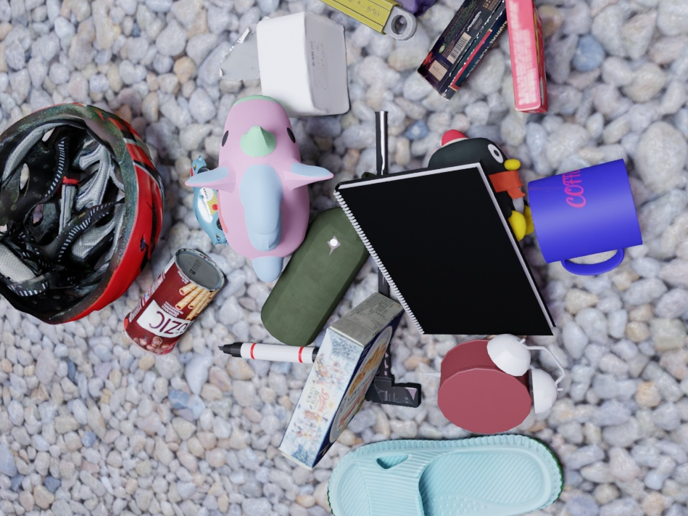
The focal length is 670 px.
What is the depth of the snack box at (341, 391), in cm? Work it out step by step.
Opposite edges: (378, 292), (298, 464)
True size ≈ 19.4 cm
Size in the image = sqrt((378 - 298)^2 + (464 - 292)^2) = 190 px
Distance = focal length * true size / size in the image = 670 * 19.4 / 190 = 68.4 cm
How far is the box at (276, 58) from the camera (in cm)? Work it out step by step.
Opposite edges: (220, 66), (346, 66)
True size ≈ 13.1 cm
Size in the image = 346 - 220 = 126 px
Distance = focal length * true size / size in the image = 670 * 13.1 / 126 = 69.7 cm
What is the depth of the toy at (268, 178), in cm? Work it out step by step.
Opposite edges: (259, 95), (269, 282)
True size ≈ 18.0 cm
Size in the image = sqrt((269 - 259)^2 + (282 - 95)^2) = 187 px
Distance = focal length * true size / size in the image = 670 * 18.0 / 187 = 64.5 cm
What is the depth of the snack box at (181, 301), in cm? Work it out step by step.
Opposite edges: (209, 257), (139, 346)
True size ≈ 13.8 cm
Size in the image = sqrt((209 - 139)^2 + (346 - 257)^2) = 113 px
Distance = focal length * true size / size in the image = 670 * 13.8 / 113 = 81.8 cm
